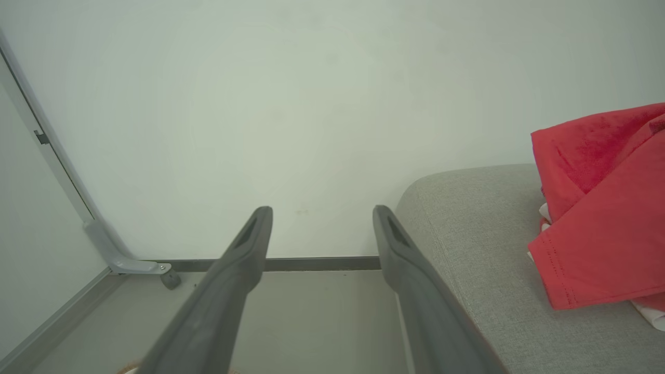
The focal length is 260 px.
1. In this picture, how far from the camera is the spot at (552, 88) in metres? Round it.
0.48 m.
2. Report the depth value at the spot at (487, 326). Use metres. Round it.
0.24 m.
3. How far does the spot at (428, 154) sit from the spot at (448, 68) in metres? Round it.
0.18 m.
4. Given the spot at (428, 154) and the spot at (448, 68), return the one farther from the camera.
The spot at (428, 154).
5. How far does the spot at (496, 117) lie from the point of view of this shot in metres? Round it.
0.53 m.
